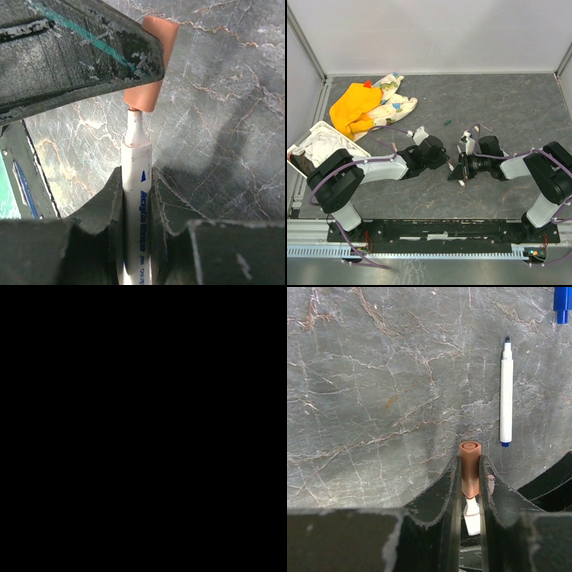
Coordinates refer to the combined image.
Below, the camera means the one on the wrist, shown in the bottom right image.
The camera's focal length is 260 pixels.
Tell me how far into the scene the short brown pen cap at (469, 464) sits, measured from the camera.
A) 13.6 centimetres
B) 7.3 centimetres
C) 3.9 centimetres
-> A
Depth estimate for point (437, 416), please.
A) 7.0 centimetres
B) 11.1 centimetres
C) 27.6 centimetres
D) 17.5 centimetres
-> D
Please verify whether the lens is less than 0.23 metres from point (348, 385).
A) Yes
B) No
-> A
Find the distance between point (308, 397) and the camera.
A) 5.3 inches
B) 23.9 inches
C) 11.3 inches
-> A
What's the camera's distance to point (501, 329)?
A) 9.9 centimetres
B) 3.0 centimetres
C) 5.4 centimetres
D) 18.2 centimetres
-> D
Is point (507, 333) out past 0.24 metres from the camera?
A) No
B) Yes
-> A
